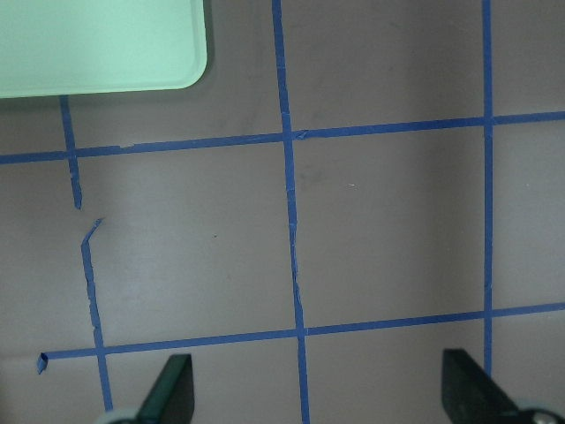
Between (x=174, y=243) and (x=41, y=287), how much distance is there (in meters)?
0.164

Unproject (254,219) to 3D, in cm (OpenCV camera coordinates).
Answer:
(-3.4, 0.7, 47.8)

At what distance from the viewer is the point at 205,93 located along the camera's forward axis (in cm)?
45.2

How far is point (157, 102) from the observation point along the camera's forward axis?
45.1cm

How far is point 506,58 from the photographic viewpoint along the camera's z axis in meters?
0.462

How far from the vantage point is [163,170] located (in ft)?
1.520

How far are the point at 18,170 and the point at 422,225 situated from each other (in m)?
0.468

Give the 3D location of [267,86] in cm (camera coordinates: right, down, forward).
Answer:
(-1.8, -14.1, 45.4)

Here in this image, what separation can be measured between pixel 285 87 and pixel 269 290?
236 mm

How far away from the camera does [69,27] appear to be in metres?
0.431

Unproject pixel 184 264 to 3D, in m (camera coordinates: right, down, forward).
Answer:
(-0.117, 0.060, 0.483)

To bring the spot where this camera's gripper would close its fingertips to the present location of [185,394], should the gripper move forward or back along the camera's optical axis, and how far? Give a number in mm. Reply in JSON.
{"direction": "back", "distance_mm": 25}

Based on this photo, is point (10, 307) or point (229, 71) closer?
point (229, 71)

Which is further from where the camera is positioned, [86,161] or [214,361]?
[214,361]

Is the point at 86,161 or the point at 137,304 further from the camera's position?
the point at 137,304

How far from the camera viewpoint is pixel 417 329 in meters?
0.512

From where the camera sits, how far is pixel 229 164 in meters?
0.466

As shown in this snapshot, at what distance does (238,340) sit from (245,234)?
0.437 feet

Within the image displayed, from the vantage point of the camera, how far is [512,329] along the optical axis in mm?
519

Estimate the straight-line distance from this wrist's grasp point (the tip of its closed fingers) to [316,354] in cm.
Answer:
37.1

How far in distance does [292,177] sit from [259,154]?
4.6 centimetres

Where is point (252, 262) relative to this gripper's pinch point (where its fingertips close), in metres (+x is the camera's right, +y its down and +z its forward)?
(-0.050, 0.001, 0.326)

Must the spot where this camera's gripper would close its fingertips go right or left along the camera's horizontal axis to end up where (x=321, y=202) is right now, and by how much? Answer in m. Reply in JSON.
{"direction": "right", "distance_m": 0.032}

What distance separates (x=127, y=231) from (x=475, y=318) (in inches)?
17.20

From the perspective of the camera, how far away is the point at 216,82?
1.479ft
